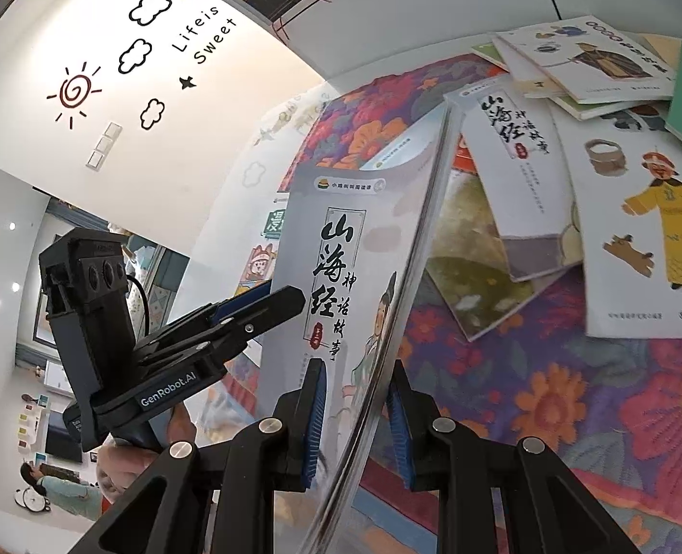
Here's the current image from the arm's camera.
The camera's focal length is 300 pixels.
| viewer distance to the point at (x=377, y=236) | 16.9 cm |
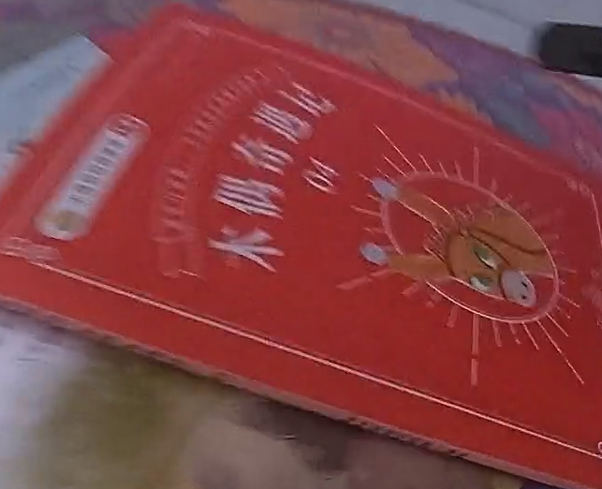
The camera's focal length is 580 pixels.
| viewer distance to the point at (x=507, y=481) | 14.3 cm |
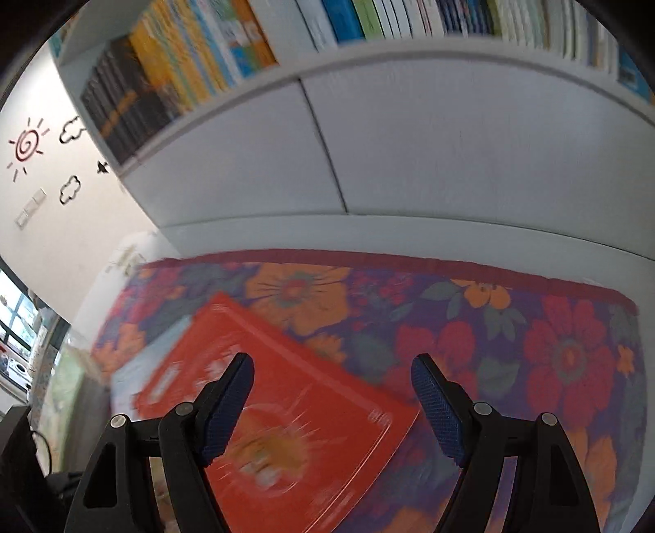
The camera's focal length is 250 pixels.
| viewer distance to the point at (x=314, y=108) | 19.1 cm |
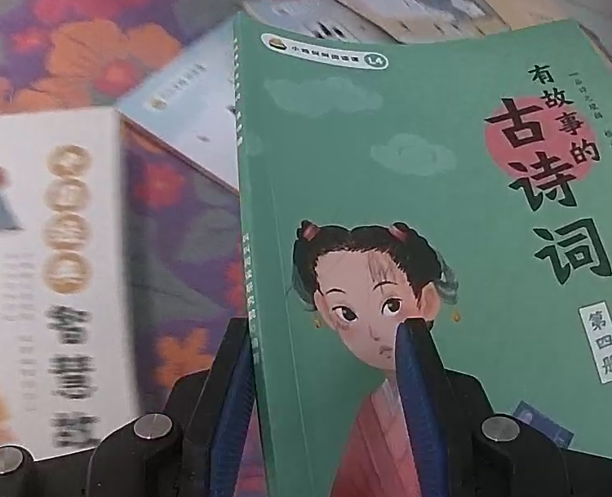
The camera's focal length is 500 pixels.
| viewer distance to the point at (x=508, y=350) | 14.0 cm |
